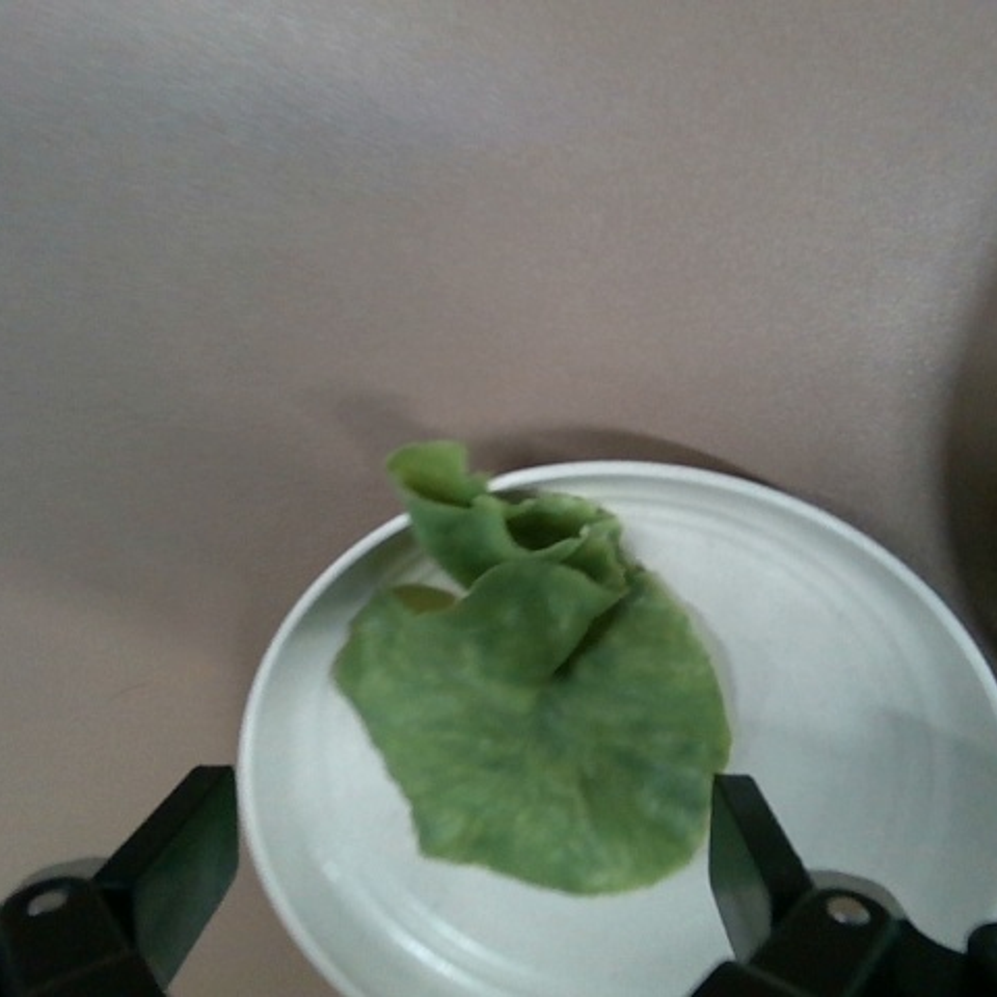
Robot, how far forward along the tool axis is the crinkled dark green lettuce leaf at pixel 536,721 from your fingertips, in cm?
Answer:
4.8
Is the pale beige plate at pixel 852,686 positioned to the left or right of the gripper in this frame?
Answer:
right
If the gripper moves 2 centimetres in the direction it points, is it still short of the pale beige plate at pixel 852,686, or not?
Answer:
yes
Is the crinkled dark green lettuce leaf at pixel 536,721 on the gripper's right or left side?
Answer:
right
